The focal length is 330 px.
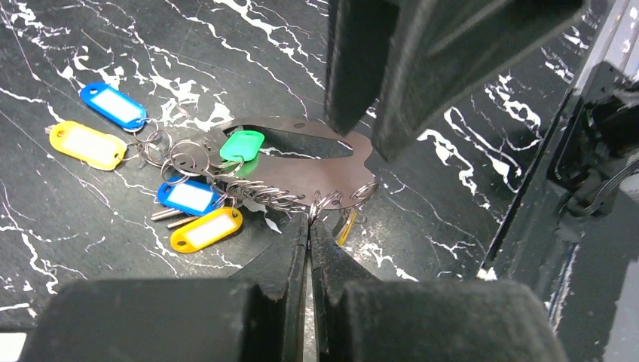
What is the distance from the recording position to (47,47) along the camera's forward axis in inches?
9.38

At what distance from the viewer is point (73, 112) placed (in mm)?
228

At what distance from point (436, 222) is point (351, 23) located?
198 mm

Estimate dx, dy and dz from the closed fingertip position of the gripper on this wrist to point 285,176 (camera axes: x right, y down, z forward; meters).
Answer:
(-0.013, -0.022, 0.026)

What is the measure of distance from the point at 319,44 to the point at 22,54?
0.228 metres

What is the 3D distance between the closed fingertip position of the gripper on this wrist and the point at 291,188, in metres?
0.025

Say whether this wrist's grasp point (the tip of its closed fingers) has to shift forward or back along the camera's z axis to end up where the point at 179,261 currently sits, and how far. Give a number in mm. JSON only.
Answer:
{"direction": "forward", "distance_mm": 65}

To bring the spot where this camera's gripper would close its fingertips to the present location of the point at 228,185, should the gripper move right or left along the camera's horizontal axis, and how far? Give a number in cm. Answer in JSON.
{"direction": "left", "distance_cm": 4.6}

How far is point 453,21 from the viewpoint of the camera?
99 mm

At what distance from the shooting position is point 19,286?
0.624 feet

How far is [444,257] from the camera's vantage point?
0.263 m

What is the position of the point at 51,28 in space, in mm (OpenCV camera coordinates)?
(-198, -118, 244)

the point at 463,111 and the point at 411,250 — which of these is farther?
the point at 463,111

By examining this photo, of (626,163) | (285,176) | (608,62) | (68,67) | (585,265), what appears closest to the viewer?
(285,176)

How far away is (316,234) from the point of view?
0.388 feet

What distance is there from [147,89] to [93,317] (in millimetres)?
255

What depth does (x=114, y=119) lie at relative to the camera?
22.9cm

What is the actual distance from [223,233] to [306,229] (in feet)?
0.350

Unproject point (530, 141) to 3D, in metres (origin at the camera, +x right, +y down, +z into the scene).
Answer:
(0.219, -0.043, 0.326)

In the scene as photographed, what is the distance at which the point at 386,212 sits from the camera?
10.34 inches

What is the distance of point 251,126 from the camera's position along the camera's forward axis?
10.05 inches

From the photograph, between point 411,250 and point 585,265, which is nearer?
point 411,250

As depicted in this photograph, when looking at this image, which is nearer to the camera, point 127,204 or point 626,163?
point 127,204

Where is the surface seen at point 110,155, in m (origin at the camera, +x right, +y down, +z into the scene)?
(-0.140, -0.020, 0.223)

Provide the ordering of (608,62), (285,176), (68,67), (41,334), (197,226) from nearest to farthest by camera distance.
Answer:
(41,334), (285,176), (197,226), (68,67), (608,62)

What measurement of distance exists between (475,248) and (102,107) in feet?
1.011

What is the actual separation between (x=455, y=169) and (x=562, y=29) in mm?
196
